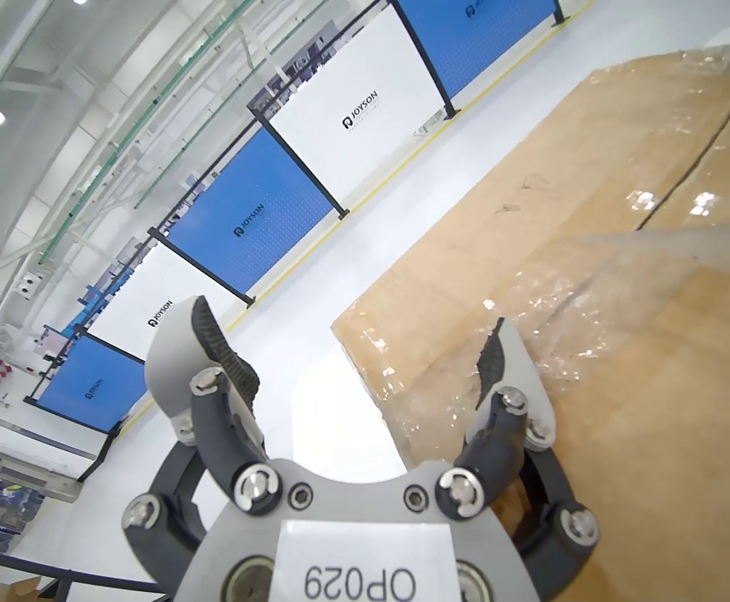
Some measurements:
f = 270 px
pixel <325, 193> z distance from camera - 268 cm
pixel <274, 59> z distance from camera - 759 cm
pixel <160, 82> z distance from camera - 594 cm
pixel <493, 41> z distance from camera - 233 cm
pixel <206, 41> z distance from camera - 576 cm
pixel <344, 198> z distance from camera - 276 cm
true distance pixel <231, 97> to pixel <493, 41> - 832 cm
